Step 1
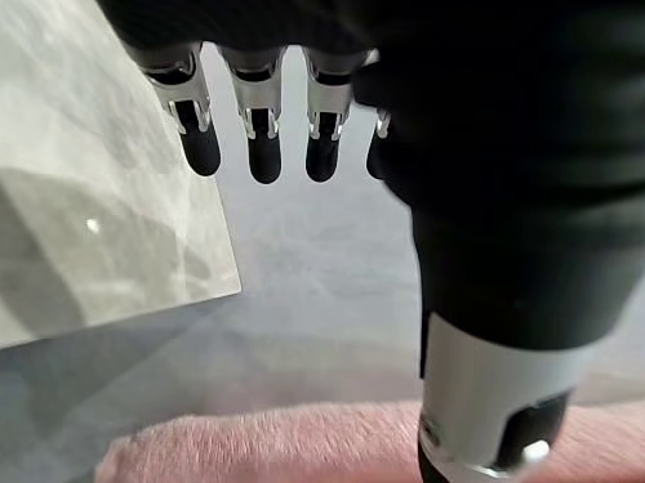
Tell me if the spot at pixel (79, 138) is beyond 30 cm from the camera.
no
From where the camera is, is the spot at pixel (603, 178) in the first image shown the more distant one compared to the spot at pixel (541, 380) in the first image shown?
no
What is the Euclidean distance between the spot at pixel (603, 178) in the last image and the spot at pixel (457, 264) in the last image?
2.2 cm
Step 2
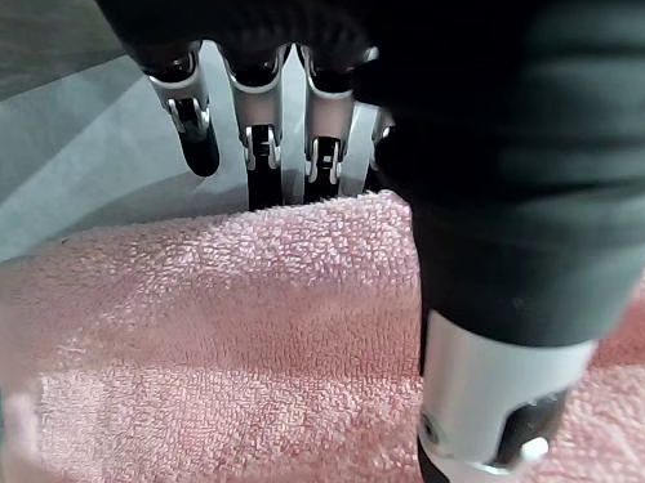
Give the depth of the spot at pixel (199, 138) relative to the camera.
15.0 cm
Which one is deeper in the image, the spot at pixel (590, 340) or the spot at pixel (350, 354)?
the spot at pixel (350, 354)
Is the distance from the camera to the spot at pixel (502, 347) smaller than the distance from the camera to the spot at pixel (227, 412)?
yes
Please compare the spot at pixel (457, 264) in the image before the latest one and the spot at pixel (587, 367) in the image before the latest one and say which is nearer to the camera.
the spot at pixel (457, 264) in the image before the latest one
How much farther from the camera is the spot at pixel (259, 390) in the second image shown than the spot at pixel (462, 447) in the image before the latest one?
5.7 cm
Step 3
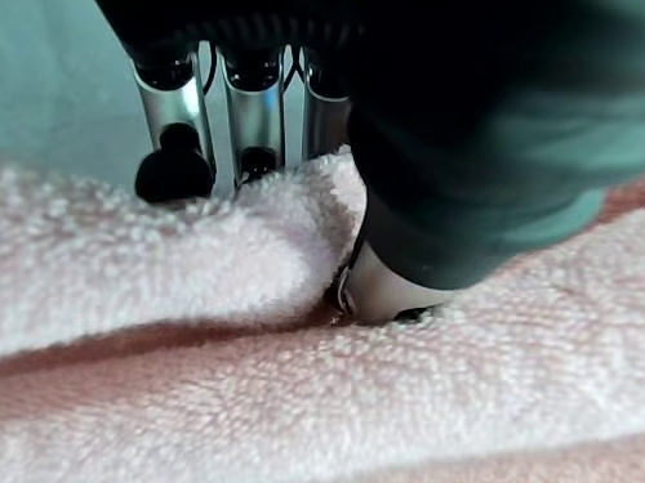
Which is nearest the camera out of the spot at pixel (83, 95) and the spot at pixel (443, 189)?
the spot at pixel (443, 189)
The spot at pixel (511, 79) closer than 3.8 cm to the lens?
no
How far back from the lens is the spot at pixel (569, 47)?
4.8 cm
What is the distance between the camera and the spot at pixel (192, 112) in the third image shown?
13.6 cm
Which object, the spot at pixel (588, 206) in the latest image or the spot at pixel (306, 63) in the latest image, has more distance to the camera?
the spot at pixel (306, 63) in the latest image
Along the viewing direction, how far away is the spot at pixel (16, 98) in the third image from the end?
12.4 cm
